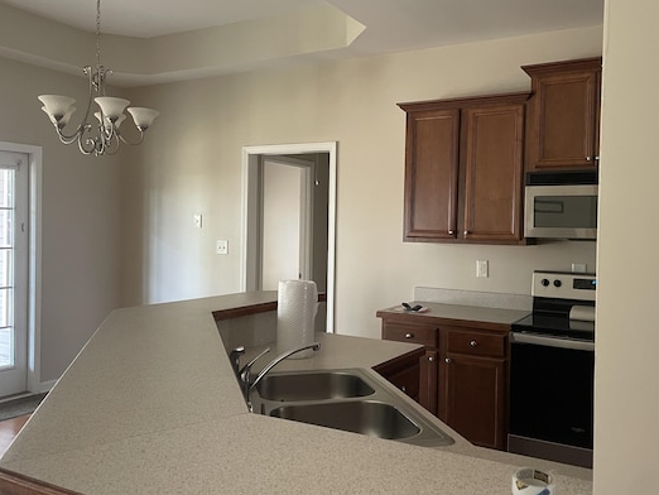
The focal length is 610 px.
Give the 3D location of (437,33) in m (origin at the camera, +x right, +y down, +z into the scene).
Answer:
(0.69, -1.38, 3.84)

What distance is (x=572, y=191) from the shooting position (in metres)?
3.32

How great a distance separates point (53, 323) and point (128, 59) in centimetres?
231

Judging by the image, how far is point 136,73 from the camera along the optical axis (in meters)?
5.17

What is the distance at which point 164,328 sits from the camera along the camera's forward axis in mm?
2419

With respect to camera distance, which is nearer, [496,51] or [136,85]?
[496,51]

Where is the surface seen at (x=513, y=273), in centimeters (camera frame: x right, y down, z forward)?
(120, 17, 391)

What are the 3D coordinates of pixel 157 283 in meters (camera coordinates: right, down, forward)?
(-1.57, 0.33, 5.63)

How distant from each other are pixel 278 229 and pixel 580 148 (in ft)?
12.0

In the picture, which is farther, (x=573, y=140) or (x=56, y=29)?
(x=56, y=29)

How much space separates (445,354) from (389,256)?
3.25 ft

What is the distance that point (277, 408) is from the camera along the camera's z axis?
76.7 inches

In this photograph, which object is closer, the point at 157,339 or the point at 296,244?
the point at 157,339

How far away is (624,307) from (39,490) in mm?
1015

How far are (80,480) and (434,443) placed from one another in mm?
842

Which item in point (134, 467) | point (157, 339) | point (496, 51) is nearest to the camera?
point (134, 467)

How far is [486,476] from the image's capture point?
1.06m

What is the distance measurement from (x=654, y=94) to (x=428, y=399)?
3.08 meters

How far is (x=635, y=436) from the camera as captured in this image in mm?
808

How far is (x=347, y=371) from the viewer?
230cm

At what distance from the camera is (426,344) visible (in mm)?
3666

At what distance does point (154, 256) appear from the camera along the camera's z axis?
18.5 feet

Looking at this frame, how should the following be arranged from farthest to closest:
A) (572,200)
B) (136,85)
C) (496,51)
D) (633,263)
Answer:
(136,85), (496,51), (572,200), (633,263)
